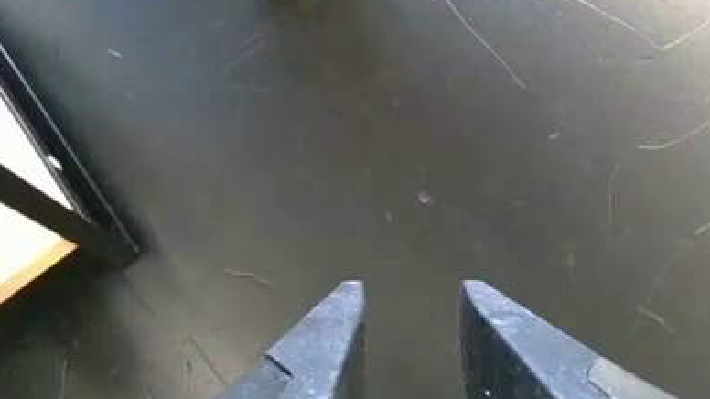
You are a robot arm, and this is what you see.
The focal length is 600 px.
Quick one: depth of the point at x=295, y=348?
7.7 cm
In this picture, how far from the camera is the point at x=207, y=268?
26.9 cm
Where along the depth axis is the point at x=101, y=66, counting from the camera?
31.5 cm
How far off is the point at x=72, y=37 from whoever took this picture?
32.4 cm
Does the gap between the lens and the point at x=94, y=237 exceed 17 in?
nope
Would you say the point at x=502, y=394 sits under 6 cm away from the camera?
nope
